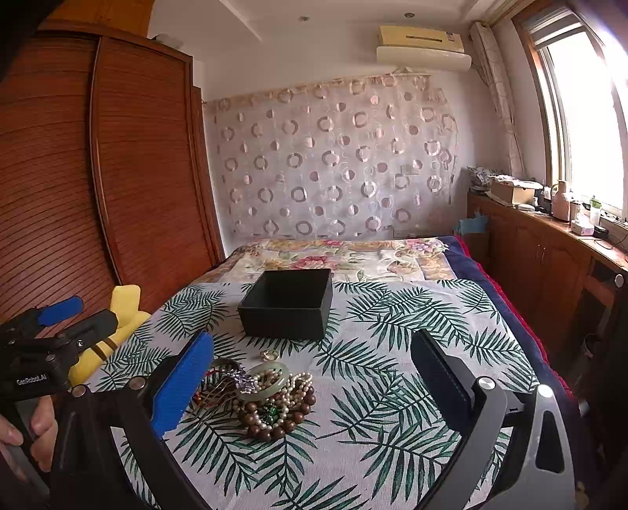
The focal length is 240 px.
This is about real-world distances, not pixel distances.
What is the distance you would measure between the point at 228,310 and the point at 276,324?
0.153 m

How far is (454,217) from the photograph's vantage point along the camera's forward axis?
6.413ft

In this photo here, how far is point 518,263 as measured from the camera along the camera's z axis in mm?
1151

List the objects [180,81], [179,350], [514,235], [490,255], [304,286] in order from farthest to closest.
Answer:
[490,255] > [514,235] > [180,81] > [304,286] > [179,350]

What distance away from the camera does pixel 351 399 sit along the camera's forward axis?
0.239 metres

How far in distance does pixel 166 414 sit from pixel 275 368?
237 millimetres

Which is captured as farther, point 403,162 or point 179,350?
point 403,162

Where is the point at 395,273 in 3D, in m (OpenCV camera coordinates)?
(0.392, 0.042, 1.111)

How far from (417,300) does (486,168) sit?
218.2 centimetres

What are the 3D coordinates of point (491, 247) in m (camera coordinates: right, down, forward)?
(1.383, -0.135, 1.497)

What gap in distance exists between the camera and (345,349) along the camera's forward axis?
31.8 centimetres

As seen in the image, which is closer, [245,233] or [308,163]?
[308,163]

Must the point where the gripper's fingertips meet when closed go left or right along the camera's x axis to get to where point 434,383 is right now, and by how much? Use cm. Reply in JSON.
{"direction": "right", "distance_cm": 4.6}

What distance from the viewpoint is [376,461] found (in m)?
0.164

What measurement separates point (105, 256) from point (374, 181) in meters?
2.027

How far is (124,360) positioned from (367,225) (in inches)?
83.53

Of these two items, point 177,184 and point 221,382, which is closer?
point 221,382

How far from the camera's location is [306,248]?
153.7 centimetres

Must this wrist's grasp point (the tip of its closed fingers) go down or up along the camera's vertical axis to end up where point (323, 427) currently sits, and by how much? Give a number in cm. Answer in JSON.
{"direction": "down", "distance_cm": 13.2}

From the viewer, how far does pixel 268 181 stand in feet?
7.107

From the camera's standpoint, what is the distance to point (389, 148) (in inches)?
73.23

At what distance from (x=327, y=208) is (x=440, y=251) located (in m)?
1.191

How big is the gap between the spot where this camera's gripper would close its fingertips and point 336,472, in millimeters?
157

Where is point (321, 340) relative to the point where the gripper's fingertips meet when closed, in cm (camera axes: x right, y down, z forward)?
(1.2, 7.4, 21.4)

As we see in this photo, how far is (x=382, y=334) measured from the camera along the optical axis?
0.336m

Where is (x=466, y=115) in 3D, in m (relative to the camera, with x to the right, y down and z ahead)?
(1.405, -1.363, 1.563)

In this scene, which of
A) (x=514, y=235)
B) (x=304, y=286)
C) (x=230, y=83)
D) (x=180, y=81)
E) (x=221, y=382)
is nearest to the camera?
(x=221, y=382)
